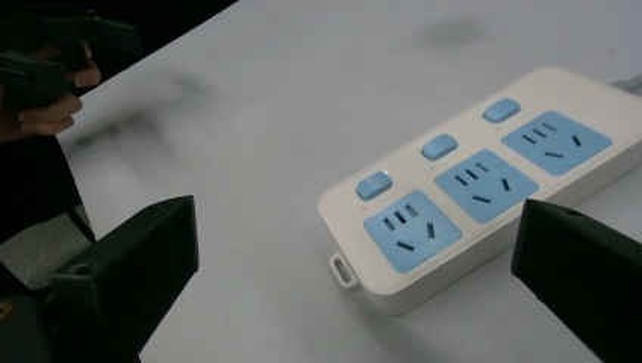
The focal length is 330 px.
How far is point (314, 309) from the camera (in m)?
0.174
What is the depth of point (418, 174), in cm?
17.3
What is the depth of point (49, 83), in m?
0.243
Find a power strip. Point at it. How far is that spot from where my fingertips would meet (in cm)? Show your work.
Where the fingertips would meet: at (346, 200), depth ≈ 11.2 cm
Power strip: at (542, 144), depth ≈ 16.1 cm
Ahead = object depth - fingertip depth = 16.1 - 11.2 = 4.9 cm
Right of the fingertips ≈ 10.1 cm
Down from the fingertips ≈ -2.5 cm
Total distance = sqrt(ahead^2 + right^2 + down^2) = sqrt(4.9^2 + 10.1^2 + (-2.5)^2) = 11.5 cm
